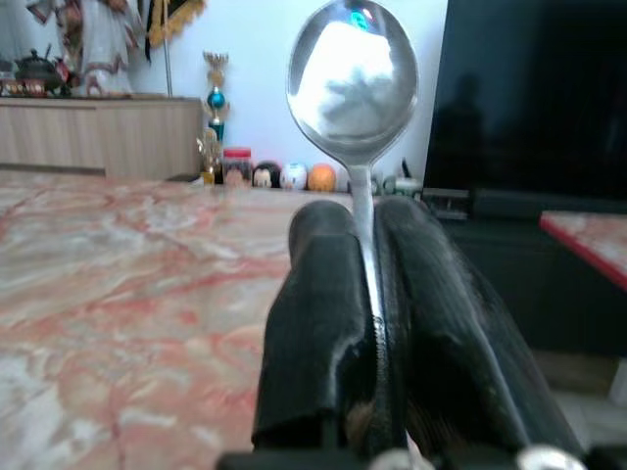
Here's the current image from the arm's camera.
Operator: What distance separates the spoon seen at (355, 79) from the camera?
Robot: 0.111 meters
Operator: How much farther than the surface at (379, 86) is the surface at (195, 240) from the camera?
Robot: 0.445 meters
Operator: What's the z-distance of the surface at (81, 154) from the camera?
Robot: 1.037 meters
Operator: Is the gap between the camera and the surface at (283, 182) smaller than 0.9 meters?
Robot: no
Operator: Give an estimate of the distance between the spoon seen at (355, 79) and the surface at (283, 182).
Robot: 1.401 meters
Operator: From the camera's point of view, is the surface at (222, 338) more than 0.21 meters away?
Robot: yes
